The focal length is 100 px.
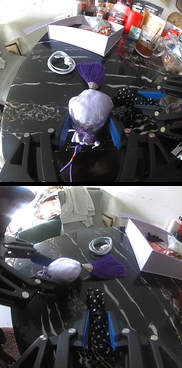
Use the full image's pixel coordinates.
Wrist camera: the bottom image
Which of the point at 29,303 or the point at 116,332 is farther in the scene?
the point at 29,303

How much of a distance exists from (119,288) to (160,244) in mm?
307

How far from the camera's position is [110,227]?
338 mm

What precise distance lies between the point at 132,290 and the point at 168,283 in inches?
4.56

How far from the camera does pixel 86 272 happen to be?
18.4 centimetres

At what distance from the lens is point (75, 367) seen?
0.271 feet

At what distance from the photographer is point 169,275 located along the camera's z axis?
18.5 cm

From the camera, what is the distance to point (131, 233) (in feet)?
0.85

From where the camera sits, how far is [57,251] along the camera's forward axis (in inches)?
8.90

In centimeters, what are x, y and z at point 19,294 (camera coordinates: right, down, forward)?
(-6.7, 1.4, 6.9)

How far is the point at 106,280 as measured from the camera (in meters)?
0.17

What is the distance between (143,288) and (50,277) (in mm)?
169

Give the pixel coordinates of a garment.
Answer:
(77, 205)

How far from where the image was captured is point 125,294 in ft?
0.51

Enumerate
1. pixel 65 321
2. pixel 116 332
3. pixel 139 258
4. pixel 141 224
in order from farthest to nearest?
pixel 141 224 → pixel 139 258 → pixel 65 321 → pixel 116 332

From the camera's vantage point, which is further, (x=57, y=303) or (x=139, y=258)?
(x=139, y=258)

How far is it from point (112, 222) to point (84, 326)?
1034 millimetres

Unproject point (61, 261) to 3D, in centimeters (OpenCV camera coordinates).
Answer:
(-4.6, -2.4, 14.2)
